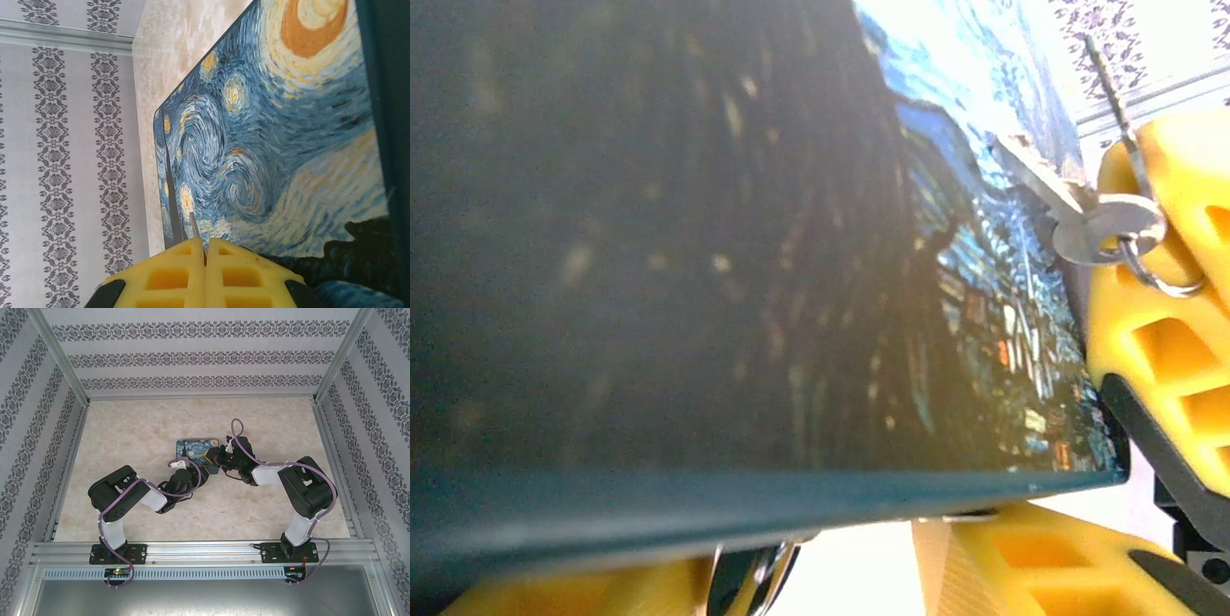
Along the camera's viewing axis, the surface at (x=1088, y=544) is 6.5 cm out.
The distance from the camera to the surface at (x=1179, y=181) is 6.7 cm.
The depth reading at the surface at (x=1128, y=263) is 7.3 cm.
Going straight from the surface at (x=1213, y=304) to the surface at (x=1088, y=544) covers 3.8 cm.
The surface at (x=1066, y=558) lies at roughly 6.7 cm from the camera.
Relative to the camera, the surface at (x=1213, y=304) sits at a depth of 7.0 cm.
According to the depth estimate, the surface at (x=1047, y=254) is 8.0 cm from the camera.
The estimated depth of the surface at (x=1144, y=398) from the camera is 8.3 cm.
